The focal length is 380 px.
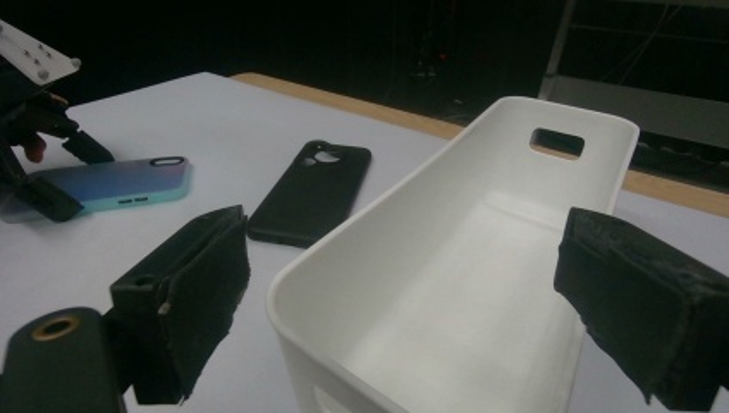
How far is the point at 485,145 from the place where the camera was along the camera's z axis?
29.8 centimetres

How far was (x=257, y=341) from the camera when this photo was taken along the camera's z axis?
22.4 cm

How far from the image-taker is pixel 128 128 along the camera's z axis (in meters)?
0.47

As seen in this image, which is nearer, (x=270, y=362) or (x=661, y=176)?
(x=270, y=362)

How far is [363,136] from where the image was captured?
46.1 cm

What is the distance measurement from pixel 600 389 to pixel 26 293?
0.37 m

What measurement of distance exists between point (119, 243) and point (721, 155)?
2247 millimetres

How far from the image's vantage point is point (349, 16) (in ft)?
4.86

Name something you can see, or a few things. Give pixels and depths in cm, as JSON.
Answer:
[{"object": "iridescent case", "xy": [112, 184], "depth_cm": 34.4}, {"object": "black phone case", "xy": [313, 188], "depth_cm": 34.4}, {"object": "long white bin", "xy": [446, 172], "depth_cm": 24.0}]

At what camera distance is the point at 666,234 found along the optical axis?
1.035ft

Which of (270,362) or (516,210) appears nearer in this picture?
(270,362)

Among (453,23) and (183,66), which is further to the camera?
(453,23)

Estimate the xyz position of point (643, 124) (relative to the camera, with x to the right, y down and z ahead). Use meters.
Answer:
(1.091, -0.314, 1.444)

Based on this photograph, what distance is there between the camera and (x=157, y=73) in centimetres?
121.6

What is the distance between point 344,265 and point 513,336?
0.413ft

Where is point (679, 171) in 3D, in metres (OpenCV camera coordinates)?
(1.410, -0.152, 1.653)

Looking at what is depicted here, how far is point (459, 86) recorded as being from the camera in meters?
2.12

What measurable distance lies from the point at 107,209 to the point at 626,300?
0.38 m
